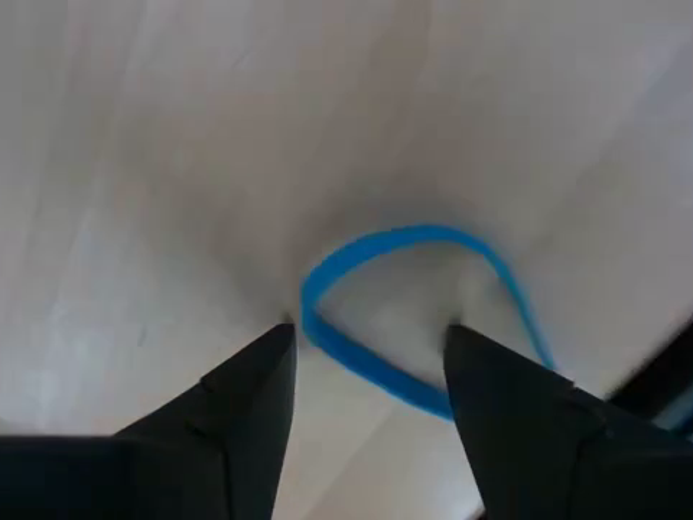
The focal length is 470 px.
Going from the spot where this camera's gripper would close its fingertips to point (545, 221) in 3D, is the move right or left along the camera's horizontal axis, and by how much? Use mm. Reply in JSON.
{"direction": "right", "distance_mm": 36}

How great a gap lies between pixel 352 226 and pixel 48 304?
0.073 metres

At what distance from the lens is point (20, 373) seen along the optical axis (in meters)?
0.114

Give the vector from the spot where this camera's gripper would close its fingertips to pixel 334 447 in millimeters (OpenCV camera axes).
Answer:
(-9, 31, 17)

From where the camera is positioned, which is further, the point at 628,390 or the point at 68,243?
the point at 628,390

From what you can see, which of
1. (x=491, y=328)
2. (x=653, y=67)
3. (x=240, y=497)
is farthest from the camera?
(x=491, y=328)

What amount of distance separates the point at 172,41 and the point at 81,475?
0.074 m

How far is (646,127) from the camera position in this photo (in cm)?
9.0

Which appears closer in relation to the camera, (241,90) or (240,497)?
(240,497)

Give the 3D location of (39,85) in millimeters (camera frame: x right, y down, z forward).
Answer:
(-58, -33, 85)

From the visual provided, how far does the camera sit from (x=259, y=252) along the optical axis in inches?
3.96

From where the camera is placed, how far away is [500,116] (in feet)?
0.292

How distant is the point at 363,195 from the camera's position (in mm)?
96

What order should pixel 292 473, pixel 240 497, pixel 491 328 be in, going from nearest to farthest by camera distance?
pixel 240 497
pixel 491 328
pixel 292 473

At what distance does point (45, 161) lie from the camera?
0.091 metres

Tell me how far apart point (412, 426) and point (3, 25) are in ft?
0.406

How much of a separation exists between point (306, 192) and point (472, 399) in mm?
52

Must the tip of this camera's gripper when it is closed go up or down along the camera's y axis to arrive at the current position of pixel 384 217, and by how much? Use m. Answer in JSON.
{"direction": "up", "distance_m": 0.029}

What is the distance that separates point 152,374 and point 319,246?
0.182 ft

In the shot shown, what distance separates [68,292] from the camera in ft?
0.342

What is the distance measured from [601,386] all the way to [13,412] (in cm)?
15.3

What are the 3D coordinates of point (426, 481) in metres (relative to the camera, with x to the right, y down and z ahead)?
(0.023, 0.063, 0.133)

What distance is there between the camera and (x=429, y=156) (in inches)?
3.62

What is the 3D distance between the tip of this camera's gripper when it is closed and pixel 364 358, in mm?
4

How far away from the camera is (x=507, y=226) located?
0.324 feet

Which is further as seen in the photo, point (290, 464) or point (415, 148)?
point (290, 464)

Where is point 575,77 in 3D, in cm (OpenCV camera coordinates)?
(4.1, -3.3, 8.6)
